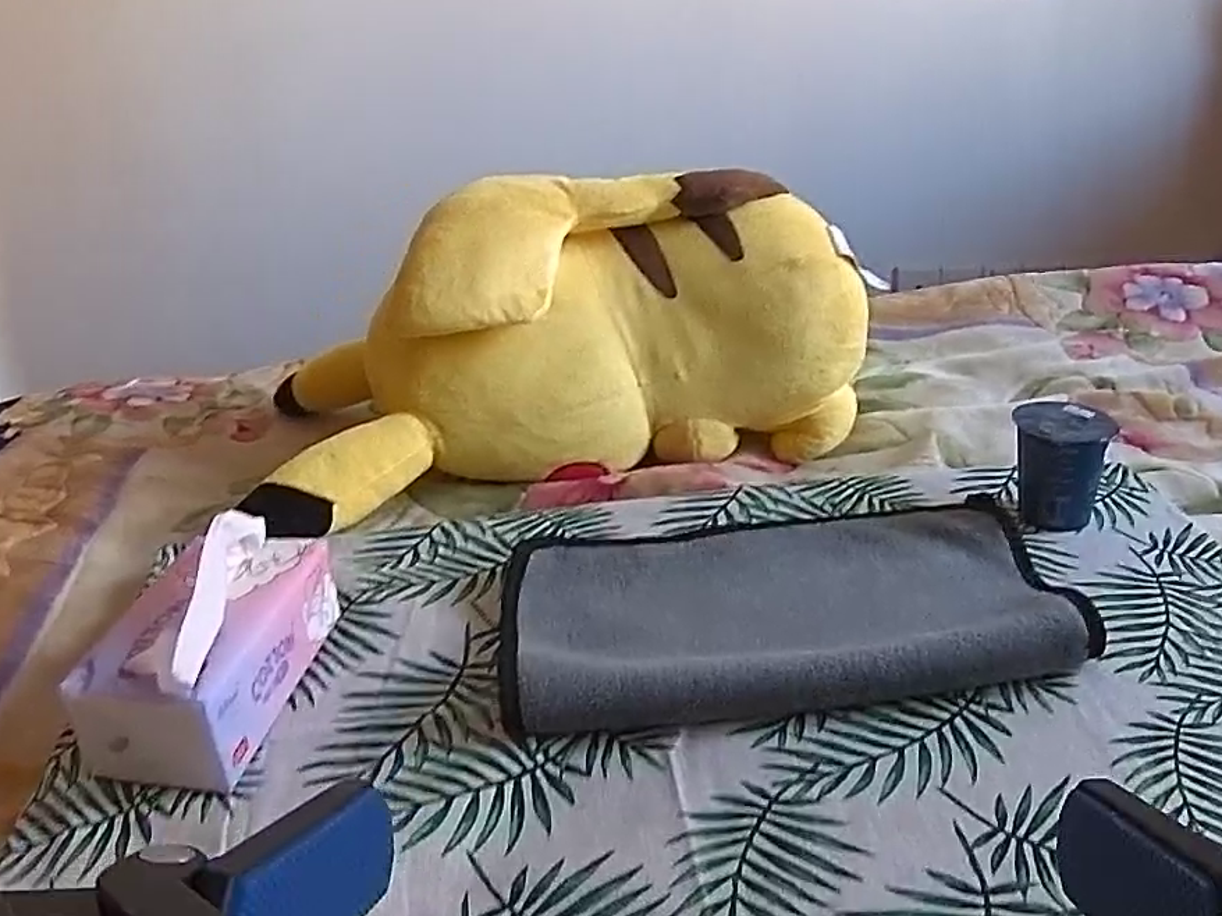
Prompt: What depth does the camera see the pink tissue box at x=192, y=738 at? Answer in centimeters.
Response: Looks like 41.4 centimeters.

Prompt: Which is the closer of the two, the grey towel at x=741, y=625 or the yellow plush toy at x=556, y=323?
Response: The grey towel is closer.

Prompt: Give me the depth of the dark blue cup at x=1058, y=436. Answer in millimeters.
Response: It's about 610 millimeters away.

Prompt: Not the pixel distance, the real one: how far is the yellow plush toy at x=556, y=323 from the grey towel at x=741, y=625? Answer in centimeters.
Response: Straight line: 30.8 centimeters.

